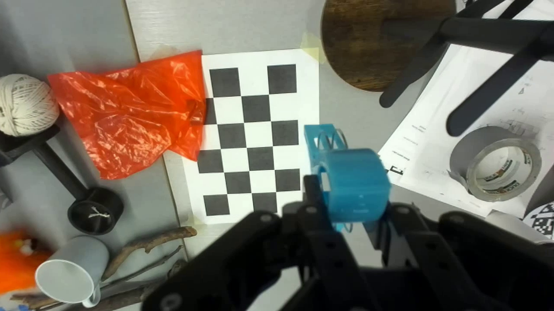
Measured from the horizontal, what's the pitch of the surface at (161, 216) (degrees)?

0°.

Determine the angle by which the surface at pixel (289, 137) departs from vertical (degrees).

88°.

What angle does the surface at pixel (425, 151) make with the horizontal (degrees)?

3°.

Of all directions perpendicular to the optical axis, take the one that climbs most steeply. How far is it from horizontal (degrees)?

22°.

